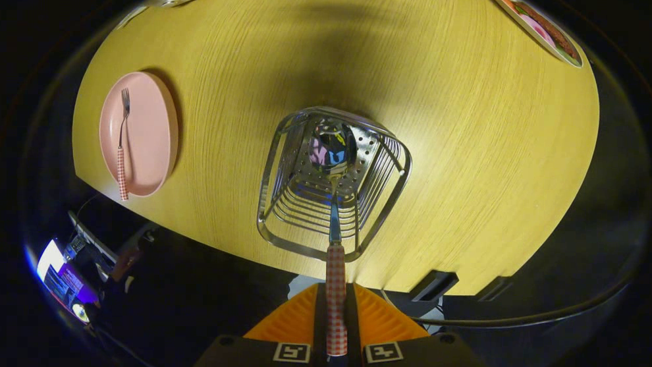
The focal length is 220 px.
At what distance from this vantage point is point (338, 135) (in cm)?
19.1

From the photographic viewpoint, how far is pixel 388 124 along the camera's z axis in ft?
0.627

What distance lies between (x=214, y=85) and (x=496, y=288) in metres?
0.559

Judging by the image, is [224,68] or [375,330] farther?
[224,68]

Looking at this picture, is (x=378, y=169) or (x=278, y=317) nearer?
(x=278, y=317)

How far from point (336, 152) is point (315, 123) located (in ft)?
0.121

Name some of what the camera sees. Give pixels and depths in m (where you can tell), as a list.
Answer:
- fork (121,165)
- spoon (334,221)
- lit screen (60,273)
- patterned plate (541,26)
- wire cutlery holder (280,174)
- wooden table (471,155): 0.190 m

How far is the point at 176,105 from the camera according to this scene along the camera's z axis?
0.201 m

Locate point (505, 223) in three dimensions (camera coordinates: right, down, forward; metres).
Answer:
(0.248, 0.057, 0.218)

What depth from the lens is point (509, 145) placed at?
175 millimetres

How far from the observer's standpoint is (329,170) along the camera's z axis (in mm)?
208

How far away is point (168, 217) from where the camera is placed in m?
0.284

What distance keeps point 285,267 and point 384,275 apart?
14.7 cm

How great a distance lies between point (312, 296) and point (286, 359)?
0.064m

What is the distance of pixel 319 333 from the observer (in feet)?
0.237

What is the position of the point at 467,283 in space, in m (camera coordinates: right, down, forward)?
(0.245, 0.193, 0.275)

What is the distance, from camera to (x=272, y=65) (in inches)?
6.98

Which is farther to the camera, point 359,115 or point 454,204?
point 454,204
